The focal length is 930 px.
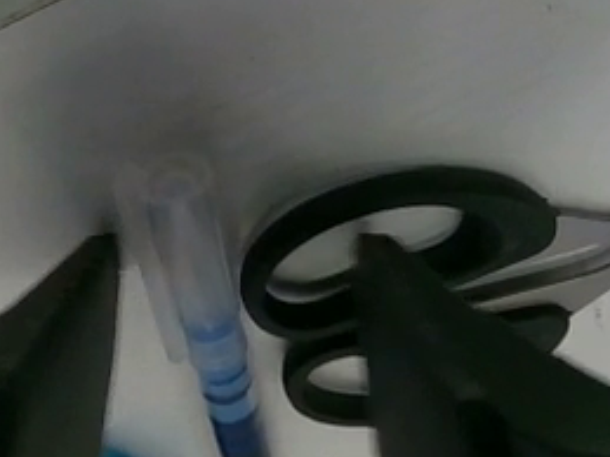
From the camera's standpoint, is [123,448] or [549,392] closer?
[549,392]

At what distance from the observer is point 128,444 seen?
0.609 ft

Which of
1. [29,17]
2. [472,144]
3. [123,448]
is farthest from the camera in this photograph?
[123,448]

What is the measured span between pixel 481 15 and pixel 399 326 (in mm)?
44

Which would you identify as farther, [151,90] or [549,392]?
[151,90]

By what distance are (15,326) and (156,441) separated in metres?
0.089

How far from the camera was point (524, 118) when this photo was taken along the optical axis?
0.139m

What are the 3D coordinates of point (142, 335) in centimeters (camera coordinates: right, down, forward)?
(-2.8, 1.8, 16.4)

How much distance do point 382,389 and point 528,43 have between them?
52 mm

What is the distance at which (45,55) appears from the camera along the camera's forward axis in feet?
0.400

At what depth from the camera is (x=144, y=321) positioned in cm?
16.1

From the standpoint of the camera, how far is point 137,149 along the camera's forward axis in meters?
0.135

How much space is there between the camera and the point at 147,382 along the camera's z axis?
0.567 feet

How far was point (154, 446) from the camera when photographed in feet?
0.615

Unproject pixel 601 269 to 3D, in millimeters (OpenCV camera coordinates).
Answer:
(50, 7, 163)

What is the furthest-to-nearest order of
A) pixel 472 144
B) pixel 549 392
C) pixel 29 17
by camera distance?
1. pixel 472 144
2. pixel 29 17
3. pixel 549 392

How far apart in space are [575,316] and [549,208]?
1.27 inches

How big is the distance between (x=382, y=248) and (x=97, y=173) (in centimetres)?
4.3

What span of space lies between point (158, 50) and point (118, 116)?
0.013 metres

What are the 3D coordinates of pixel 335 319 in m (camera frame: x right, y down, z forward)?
(0.005, 0.015, 0.160)

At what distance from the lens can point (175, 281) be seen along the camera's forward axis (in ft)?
0.483

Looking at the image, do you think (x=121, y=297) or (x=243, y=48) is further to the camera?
(x=121, y=297)

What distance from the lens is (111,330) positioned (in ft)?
0.482
